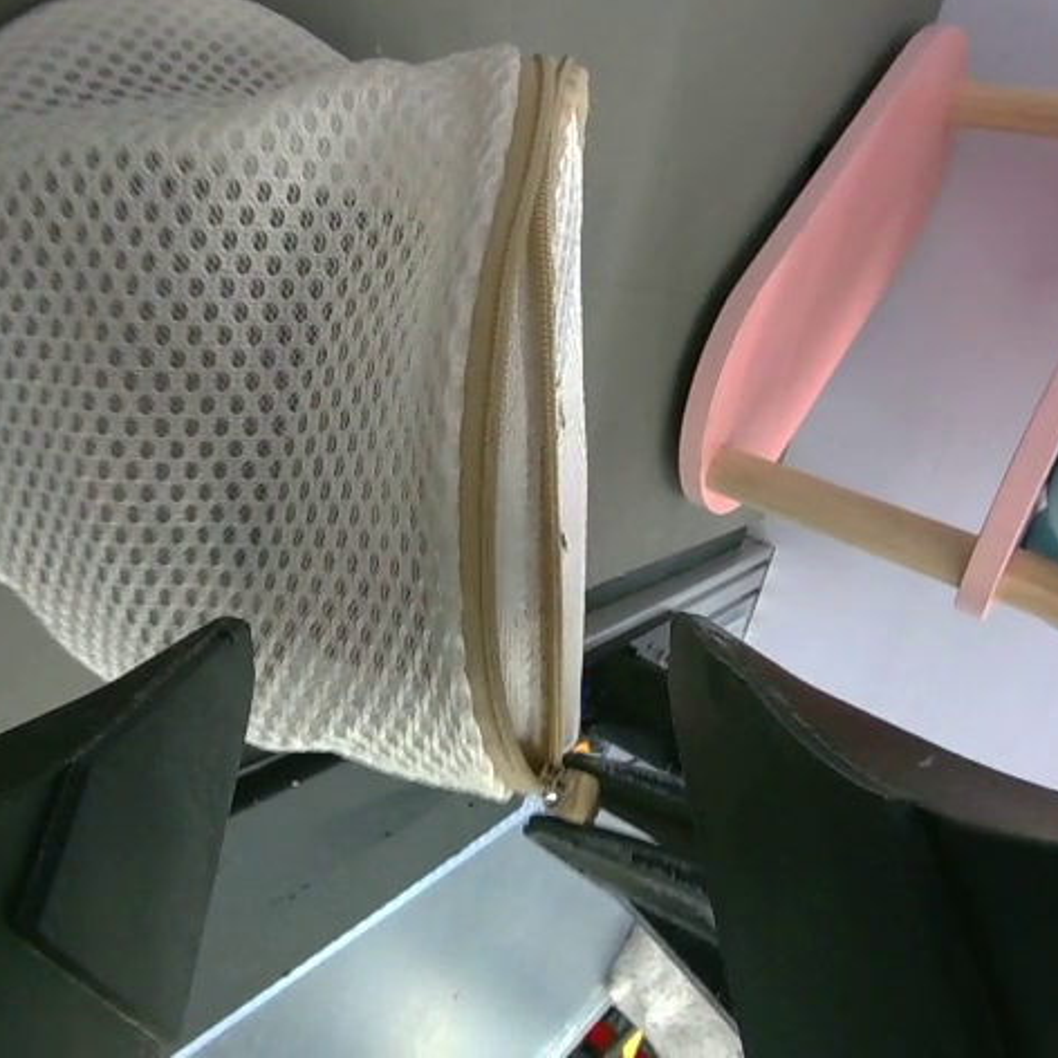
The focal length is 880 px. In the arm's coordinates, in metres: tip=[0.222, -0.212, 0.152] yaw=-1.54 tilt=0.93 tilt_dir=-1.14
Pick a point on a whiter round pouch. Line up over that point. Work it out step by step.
Whiter round pouch: at (223, 290)
Spot straight below the gripper: (456, 634)
Offset right in the picture ≈ 0.003 m
Offset up in the picture ≈ 0.048 m
Picture right, in the arm's axes = (cos(yaw), sin(yaw)) = (cos(-1.54), sin(-1.54)) = (0.031, -1.000)
Picture up, in the arm's axes = (-sin(yaw), cos(yaw)) = (1.000, 0.031)
Move = offset right · picture right + offset up · picture up = 0.003 · (0.031, -1.000) + 0.048 · (1.000, 0.031) = (0.048, -0.002) m
Target = tip + move = (0.222, -0.212) + (0.048, -0.002) = (0.270, -0.214) m
Length of the move = √(0.048² + (-0.002)²) = 0.048 m
Lined up to begin with (within 0.02 m)? 0.048 ≥ 0.02, so no
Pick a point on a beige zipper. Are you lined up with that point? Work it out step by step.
Beige zipper: at (552, 84)
Spot straight below the gripper: (456, 634)
Offset right in the picture ≈ 0.047 m
Offset up in the picture ≈ 0.081 m
Picture right, in the arm's axes = (cos(yaw), sin(yaw)) = (cos(-1.54), sin(-1.54)) = (0.031, -1.000)
Picture up, in the arm's axes = (-sin(yaw), cos(yaw)) = (1.000, 0.031)
Move = offset right · picture right + offset up · picture up = 0.047 · (0.031, -1.000) + 0.081 · (1.000, 0.031) = (0.082, -0.044) m
Target = tip + move = (0.222, -0.212) + (0.082, -0.044) = (0.304, -0.256) m
Length of the move = √(0.082² + (-0.044)²) = 0.093 m
Lined up (within 0.02 m)? 0.093 ≥ 0.02, so no
